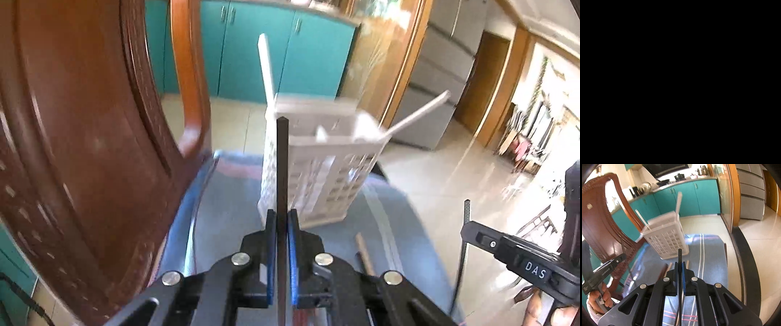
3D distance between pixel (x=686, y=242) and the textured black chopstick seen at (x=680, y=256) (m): 0.25
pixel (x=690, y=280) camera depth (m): 0.08
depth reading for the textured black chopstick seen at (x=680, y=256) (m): 0.13
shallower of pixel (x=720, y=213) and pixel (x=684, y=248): pixel (x=684, y=248)
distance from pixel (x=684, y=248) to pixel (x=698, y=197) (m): 1.30
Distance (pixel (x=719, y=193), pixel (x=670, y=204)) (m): 1.00
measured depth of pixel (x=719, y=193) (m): 1.05
